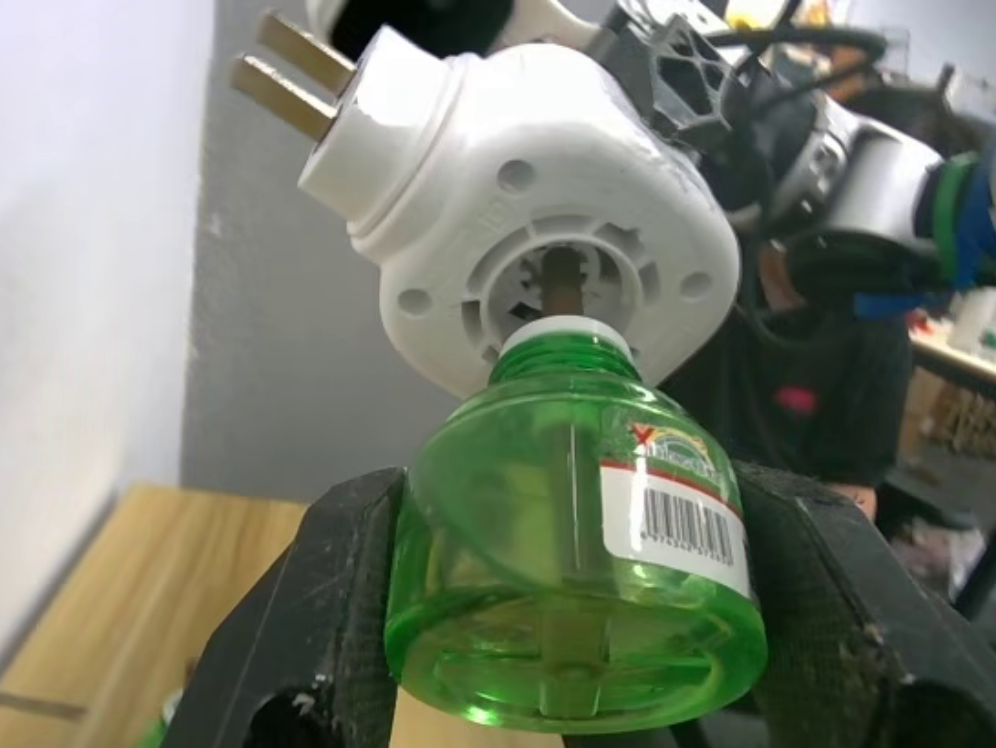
Would you mind estimating how wide the green liquid bottle is?
About 3.8 centimeters.
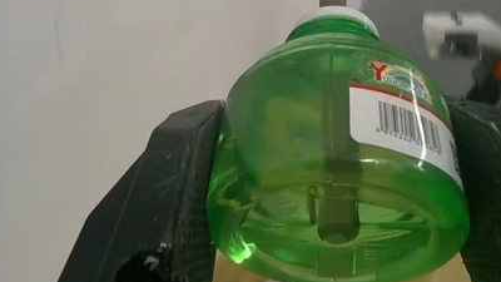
Would you mind estimating how wide the bottle is?
About 4.8 centimeters.
